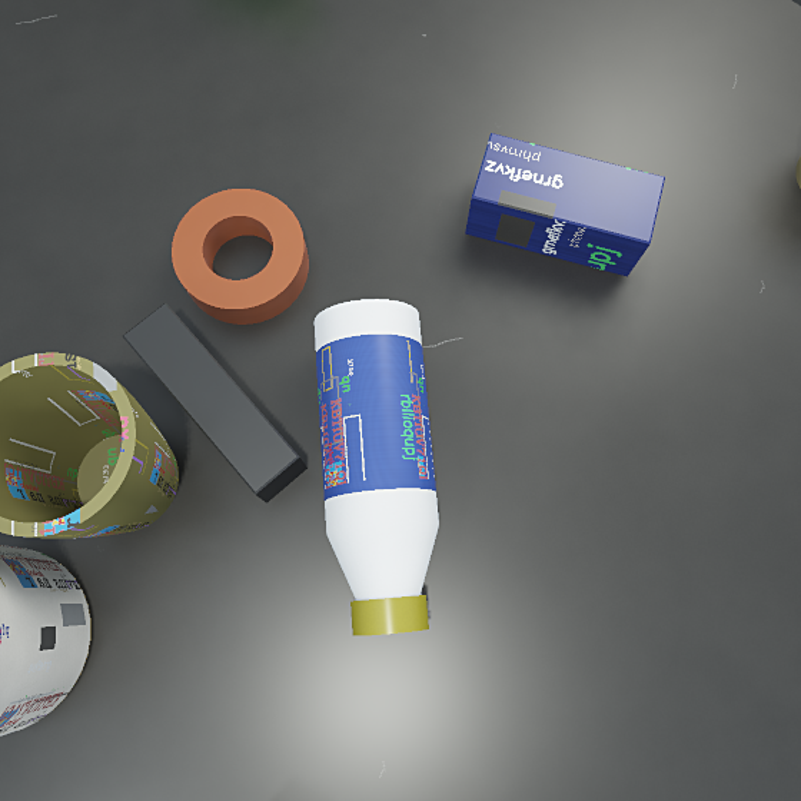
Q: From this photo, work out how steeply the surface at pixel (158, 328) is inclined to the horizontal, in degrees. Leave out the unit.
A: 0
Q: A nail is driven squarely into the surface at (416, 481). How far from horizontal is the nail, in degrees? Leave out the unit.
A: 49
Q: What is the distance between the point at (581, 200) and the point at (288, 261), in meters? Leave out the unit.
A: 0.13
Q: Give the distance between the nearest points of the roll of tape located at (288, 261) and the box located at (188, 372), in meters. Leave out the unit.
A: 0.01
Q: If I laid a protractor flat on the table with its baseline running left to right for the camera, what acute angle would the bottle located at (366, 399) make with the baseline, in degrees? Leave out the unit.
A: 85
